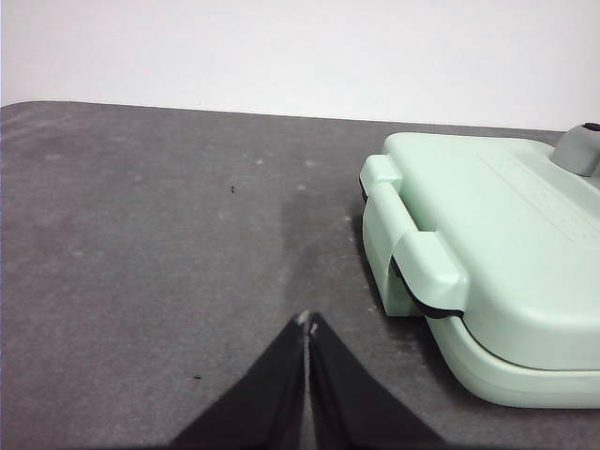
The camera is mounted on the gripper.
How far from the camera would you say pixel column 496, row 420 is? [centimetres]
Around 24.5 cm

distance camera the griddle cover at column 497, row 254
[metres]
Around 0.231 m

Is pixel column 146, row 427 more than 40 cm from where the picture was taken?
No

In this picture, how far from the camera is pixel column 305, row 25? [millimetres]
Around 635 mm

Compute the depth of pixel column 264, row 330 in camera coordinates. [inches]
Around 11.4 in

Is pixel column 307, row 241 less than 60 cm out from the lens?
Yes

